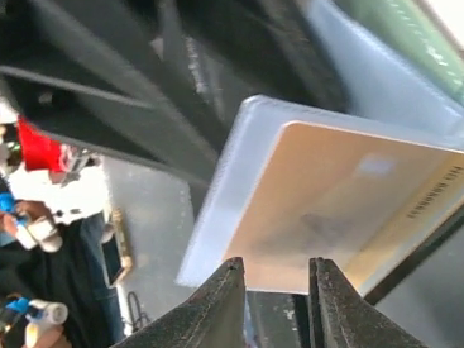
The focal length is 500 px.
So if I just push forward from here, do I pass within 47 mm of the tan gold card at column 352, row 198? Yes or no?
Yes.

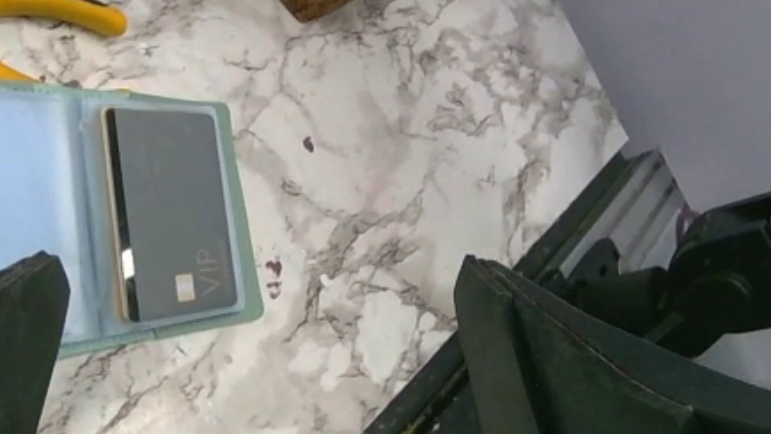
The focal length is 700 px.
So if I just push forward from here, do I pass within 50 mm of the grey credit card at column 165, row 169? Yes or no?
No.

